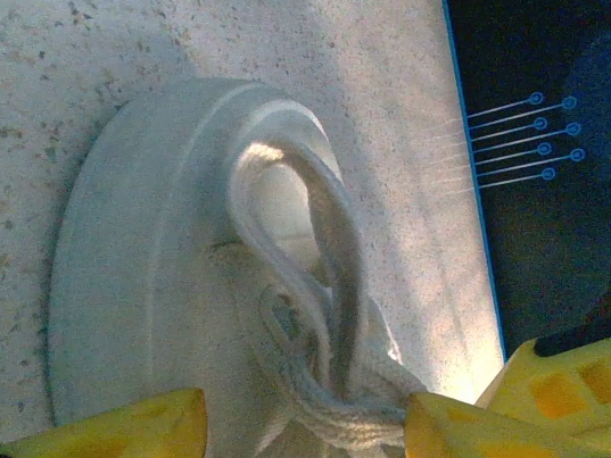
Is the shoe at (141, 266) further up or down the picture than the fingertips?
up

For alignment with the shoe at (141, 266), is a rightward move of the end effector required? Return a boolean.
false

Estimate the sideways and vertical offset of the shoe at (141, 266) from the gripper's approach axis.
left 3.6 cm / up 2.7 cm

